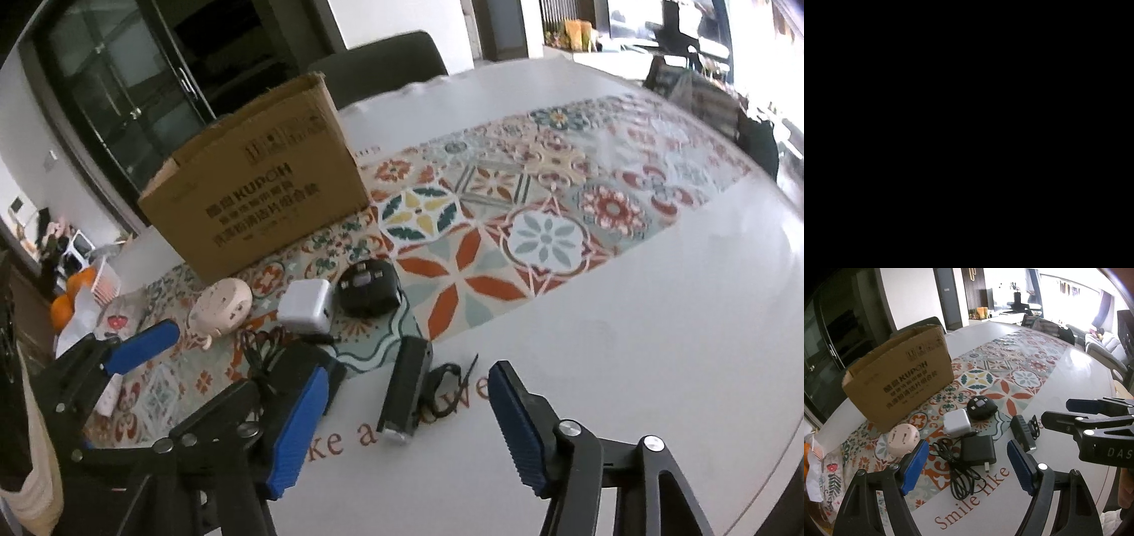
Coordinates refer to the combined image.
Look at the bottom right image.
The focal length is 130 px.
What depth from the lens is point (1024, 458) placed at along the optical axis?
82 mm

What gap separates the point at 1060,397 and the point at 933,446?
0.312 meters

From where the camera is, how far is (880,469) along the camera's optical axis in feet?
0.636

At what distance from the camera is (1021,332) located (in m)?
0.548

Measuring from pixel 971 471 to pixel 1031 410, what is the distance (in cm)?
17.2

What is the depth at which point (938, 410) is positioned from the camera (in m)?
0.275

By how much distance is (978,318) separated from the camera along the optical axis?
2.163 metres

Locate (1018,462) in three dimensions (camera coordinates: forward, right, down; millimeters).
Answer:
(87, 40, 43)

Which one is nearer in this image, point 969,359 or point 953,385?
point 953,385

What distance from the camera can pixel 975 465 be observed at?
0.601 ft

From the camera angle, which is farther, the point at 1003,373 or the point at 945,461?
the point at 1003,373

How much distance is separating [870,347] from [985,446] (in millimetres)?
1864

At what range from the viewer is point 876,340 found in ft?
3.468

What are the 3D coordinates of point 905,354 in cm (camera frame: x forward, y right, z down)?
(19.5, -11.2, -9.7)

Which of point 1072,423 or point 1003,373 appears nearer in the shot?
point 1072,423

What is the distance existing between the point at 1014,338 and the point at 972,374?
349 mm

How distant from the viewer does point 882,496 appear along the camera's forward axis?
6.17 inches
